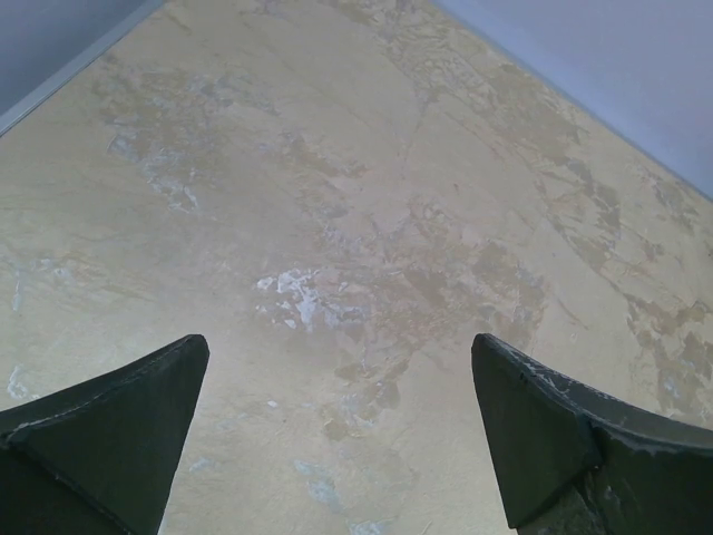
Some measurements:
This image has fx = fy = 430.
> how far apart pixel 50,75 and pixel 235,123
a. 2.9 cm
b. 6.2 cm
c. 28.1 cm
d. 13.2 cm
d
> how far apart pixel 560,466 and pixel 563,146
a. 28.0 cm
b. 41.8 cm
b
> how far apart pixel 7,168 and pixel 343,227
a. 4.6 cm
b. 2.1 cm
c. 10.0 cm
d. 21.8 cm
d
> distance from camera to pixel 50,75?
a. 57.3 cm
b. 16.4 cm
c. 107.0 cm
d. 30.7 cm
d
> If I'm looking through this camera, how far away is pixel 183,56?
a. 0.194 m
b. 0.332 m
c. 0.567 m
b
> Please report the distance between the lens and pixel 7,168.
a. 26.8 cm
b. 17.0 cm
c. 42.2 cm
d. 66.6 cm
a
